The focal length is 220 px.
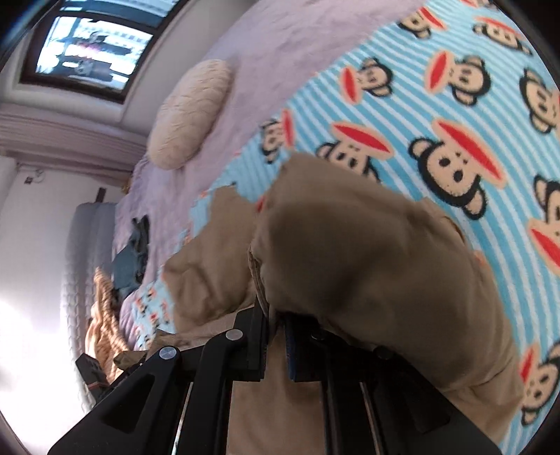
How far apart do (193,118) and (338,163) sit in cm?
38.5

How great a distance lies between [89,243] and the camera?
1121mm

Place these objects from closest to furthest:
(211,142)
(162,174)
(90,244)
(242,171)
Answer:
(242,171)
(211,142)
(162,174)
(90,244)

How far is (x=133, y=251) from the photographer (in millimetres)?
813

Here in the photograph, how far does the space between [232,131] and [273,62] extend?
0.173 metres

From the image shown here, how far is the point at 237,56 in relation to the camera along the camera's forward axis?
44.5cm

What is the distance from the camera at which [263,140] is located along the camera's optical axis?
30.3 centimetres

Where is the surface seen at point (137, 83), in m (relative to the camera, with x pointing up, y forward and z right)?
(1.182, 1.053, -1.038)

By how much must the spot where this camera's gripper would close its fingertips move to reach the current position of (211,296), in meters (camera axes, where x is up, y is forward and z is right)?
(-0.035, 0.128, -0.080)

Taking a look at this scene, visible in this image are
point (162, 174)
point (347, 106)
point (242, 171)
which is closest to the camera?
point (347, 106)

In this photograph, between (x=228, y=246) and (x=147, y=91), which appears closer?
(x=228, y=246)

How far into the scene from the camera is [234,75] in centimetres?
42.7

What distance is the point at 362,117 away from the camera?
0.621 feet

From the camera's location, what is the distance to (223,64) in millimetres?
409

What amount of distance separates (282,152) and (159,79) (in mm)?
1619

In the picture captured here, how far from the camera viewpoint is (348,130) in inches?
7.90

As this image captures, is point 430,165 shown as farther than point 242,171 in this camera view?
No

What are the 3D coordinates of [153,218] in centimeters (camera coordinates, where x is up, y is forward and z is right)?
(8.1, 73.4, -46.5)

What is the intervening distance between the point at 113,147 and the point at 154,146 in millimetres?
1425

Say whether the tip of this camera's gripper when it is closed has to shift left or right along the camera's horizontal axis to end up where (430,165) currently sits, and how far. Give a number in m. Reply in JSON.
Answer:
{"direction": "right", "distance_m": 0.129}

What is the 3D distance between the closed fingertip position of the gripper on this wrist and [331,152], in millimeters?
167

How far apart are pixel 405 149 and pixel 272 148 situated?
0.600 feet

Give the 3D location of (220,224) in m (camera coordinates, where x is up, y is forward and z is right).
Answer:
(0.016, 0.236, -0.060)

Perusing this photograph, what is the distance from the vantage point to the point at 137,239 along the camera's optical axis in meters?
0.767

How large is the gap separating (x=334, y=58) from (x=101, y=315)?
132.4 cm

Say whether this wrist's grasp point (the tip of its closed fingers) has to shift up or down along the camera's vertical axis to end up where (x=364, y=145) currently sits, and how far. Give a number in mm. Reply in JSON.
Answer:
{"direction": "up", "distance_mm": 130}

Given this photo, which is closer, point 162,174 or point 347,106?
point 347,106
